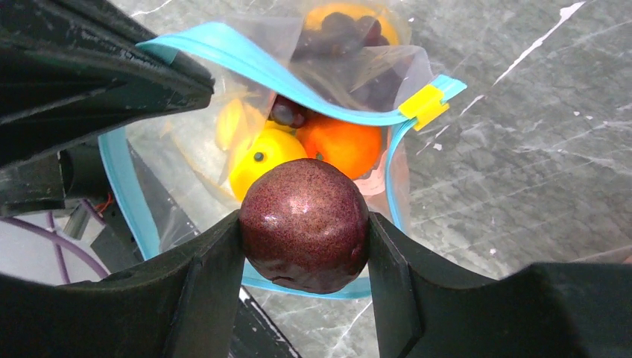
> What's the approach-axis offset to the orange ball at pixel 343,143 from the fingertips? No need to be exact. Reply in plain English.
To be level with the orange ball at pixel 343,143, the gripper must still advance 11 cm.
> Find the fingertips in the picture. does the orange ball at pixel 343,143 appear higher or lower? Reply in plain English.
The orange ball at pixel 343,143 is higher in the picture.
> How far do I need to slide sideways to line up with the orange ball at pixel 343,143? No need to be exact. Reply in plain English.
To be in line with the orange ball at pixel 343,143, the fingertips should slide 2 cm right.
